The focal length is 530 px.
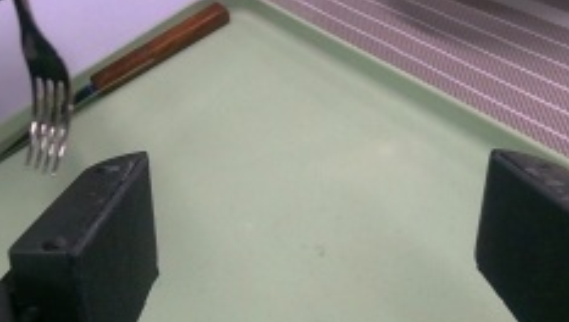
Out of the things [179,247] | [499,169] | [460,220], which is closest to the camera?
[499,169]

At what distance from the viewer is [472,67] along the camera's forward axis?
27.4cm

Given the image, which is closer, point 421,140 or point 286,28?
point 421,140

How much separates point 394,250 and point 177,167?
123 mm

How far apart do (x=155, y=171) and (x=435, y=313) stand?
15.8cm

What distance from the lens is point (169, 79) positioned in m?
0.329

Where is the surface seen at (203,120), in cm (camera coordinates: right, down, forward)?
(-4.4, -2.2, 29.3)

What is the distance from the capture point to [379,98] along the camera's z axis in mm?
269

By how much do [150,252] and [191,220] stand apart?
0.143 m

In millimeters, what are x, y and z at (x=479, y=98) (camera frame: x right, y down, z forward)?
(93, -29, 257)

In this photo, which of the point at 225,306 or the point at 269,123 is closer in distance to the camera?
the point at 225,306

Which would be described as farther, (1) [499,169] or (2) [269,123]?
(2) [269,123]

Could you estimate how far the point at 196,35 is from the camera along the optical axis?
0.348m

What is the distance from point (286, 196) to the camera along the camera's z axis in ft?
0.790

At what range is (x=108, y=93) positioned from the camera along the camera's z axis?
1.098 feet

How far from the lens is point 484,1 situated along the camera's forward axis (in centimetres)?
30.9

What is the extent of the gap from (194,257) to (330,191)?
0.067 m

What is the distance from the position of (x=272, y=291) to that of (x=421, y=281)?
58 millimetres

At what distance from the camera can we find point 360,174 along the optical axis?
0.239 m

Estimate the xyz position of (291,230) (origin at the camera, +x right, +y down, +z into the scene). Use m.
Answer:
(0.003, 0.030, 0.227)

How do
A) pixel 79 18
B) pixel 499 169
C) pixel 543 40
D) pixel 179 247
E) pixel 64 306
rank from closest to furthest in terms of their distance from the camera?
1. pixel 64 306
2. pixel 499 169
3. pixel 179 247
4. pixel 543 40
5. pixel 79 18

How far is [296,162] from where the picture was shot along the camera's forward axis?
0.835 ft

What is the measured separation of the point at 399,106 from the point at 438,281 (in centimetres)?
9.8
